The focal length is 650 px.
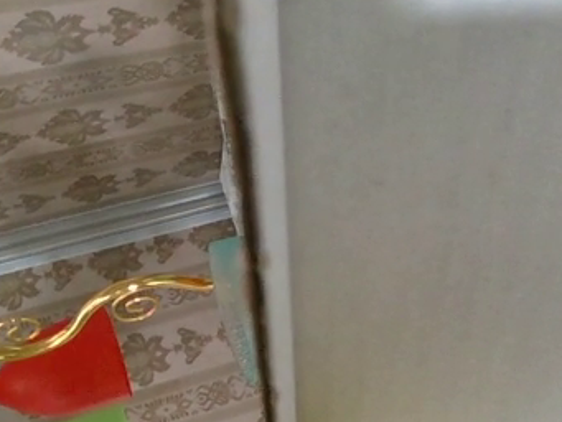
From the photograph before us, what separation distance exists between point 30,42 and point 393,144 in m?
0.518

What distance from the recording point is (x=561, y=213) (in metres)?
0.090

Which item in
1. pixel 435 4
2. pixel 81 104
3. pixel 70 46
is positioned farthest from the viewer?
pixel 81 104

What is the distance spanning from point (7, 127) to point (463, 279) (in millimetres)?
615

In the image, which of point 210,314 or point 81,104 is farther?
point 210,314

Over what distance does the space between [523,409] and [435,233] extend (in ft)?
0.137

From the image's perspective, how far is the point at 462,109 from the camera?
81 millimetres

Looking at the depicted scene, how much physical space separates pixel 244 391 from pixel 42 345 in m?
0.388

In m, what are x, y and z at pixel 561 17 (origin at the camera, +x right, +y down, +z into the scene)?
(0.033, -0.023, 0.077)

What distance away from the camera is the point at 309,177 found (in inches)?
3.26

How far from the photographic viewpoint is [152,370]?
0.806m

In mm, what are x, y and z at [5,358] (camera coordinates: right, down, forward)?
(-200, 107, 462)

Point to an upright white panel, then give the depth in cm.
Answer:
(524, 254), 9.3 cm

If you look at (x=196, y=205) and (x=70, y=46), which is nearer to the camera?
(x=70, y=46)

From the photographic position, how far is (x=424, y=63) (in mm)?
77

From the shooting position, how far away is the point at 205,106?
706mm

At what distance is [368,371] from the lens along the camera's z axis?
0.098 metres

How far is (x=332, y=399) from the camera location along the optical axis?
98 mm
